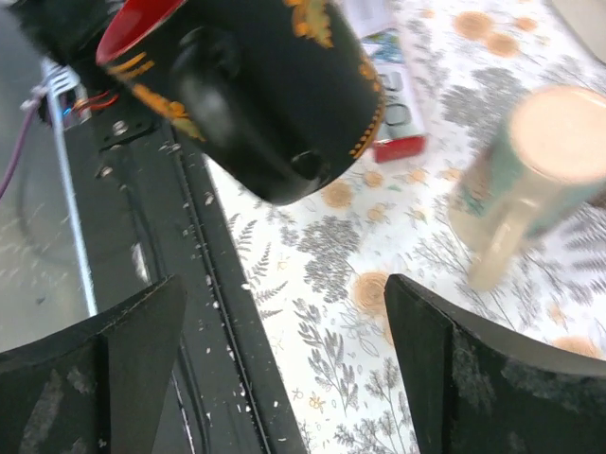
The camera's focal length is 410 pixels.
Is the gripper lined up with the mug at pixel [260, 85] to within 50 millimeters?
Yep
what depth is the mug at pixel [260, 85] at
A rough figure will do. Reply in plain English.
That's 171 millimeters.
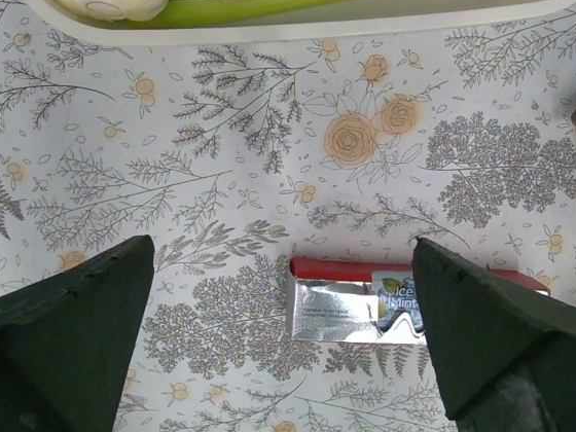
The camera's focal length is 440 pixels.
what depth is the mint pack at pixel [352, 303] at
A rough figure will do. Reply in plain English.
That's 311 millimeters.
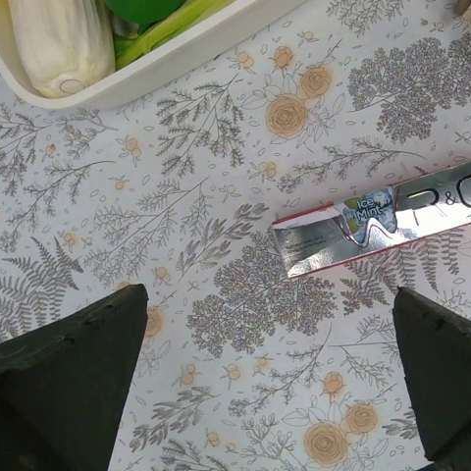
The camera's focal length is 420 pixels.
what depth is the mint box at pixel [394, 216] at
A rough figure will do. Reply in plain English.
That's 333 millimeters.
